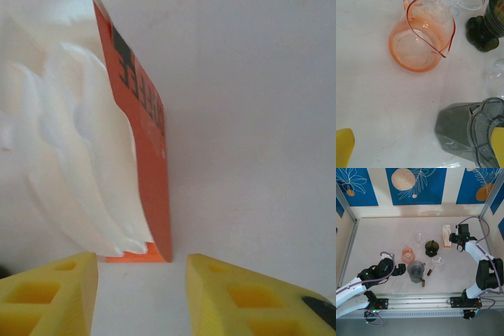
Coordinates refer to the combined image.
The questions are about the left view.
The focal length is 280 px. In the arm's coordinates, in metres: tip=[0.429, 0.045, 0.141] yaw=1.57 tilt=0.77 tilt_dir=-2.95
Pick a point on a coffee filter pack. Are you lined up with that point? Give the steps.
Coffee filter pack: at (90, 161)
Spot straight below the gripper: (167, 258)
Offset right in the image: about -0.032 m
Offset up in the image: about 0.048 m
Image right, in the arm's axes = (cos(yaw), sin(yaw)) = (cos(1.57), sin(1.57)) = (0.001, 1.000)
Image up, in the arm's axes = (-sin(yaw), cos(yaw)) = (-1.000, 0.001)
Move = offset right * image right + offset up * image up = -0.032 * (0.001, 1.000) + 0.048 * (-1.000, 0.001) = (-0.048, -0.032) m
Target = tip + move = (0.429, 0.045) + (-0.048, -0.032) = (0.381, 0.013) m
Distance to move = sqrt((-0.048)^2 + (-0.032)^2) = 0.058 m
Lined up (within 0.02 m)? 0.058 >= 0.02, so no
